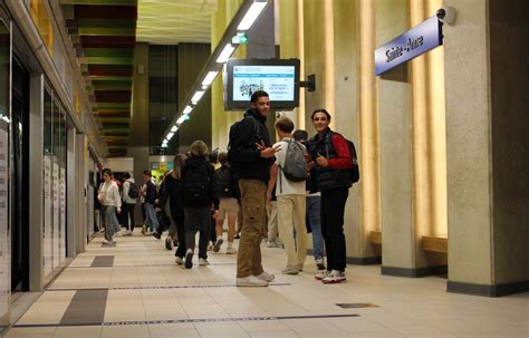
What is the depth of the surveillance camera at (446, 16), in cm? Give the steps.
Endpoints: (436, 13), (456, 13)
Actual span ≈ 16.7 cm
Span in the image = 456 - 436 = 20 px
Focal length ≈ 750 px
Distance = focal length × actual span / span in the image = 750 × 16.7 / 20 = 626.2 cm
